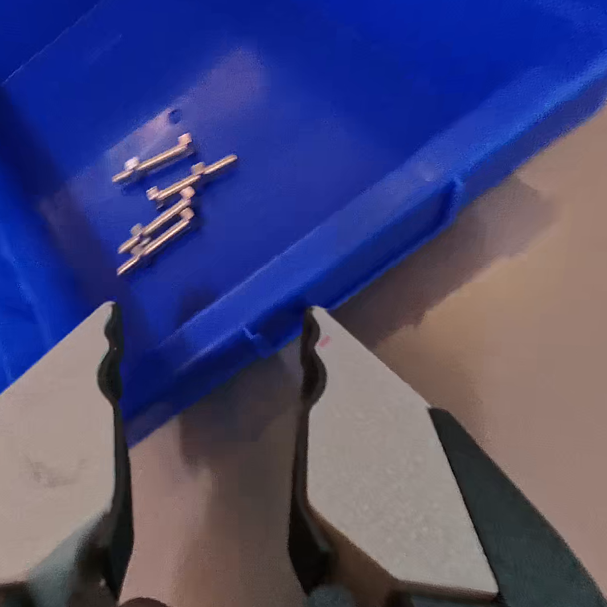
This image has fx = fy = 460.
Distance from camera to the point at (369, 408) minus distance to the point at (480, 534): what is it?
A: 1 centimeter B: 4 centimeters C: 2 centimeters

C

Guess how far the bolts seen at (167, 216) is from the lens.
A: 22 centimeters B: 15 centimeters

A

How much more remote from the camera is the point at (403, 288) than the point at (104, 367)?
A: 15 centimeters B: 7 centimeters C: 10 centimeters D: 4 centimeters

C

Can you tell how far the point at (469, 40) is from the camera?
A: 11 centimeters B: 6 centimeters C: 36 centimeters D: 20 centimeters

D

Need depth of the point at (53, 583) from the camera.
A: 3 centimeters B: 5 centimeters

B

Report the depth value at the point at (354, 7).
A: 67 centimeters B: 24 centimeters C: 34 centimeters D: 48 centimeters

B

